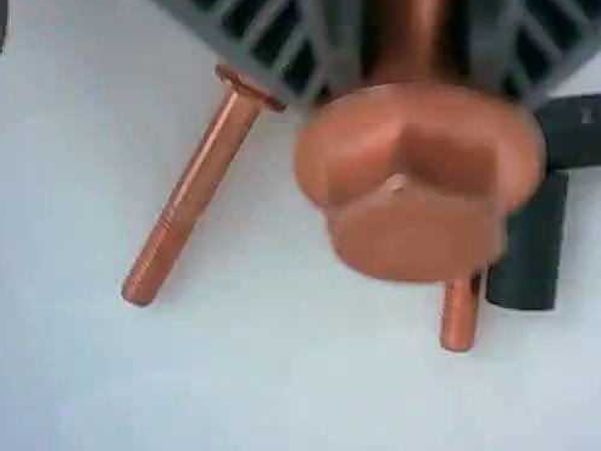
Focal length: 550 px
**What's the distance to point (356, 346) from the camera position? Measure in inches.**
The camera sees point (356, 346) at a depth of 11.9in.

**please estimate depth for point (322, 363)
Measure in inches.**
The z-distance from the camera to point (322, 363) is 11.7in.

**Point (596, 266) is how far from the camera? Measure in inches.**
The z-distance from the camera to point (596, 266) is 13.2in.

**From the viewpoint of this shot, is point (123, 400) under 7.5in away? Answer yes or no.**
No

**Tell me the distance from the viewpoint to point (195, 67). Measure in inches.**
Point (195, 67) is at a depth of 11.6in.

